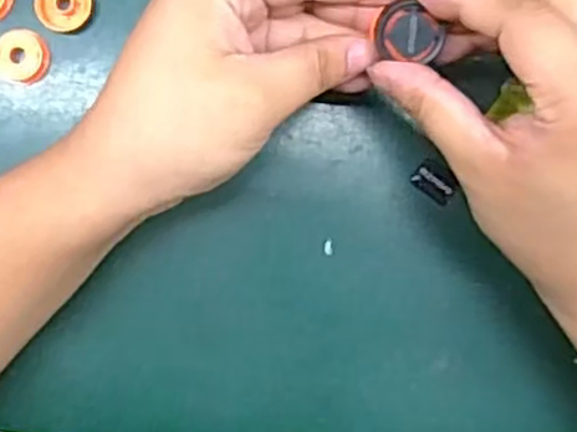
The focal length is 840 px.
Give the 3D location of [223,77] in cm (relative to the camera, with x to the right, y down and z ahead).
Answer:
(-2.3, -4.8, 28.7)

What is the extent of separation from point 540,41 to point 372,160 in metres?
0.123

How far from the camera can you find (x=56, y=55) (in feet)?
1.240

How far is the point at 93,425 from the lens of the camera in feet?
1.263

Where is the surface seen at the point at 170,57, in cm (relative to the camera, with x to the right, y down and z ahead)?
(-4.1, -5.6, 28.7)

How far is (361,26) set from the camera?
1.068ft

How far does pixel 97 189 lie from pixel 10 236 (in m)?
0.037

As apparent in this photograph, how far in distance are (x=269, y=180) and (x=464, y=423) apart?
5.49 inches

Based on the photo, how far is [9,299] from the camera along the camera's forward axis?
0.315 metres

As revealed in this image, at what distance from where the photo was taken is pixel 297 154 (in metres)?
0.386

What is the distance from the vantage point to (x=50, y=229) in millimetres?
299

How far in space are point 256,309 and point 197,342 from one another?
0.032 m

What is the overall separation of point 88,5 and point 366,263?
0.175 m

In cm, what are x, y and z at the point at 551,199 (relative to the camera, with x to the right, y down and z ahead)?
(8.7, -0.6, 29.0)

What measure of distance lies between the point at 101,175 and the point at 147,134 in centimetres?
2.3

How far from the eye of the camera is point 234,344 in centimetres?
39.2

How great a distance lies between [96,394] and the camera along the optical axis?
1.265 feet

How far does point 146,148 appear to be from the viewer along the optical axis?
11.55 inches
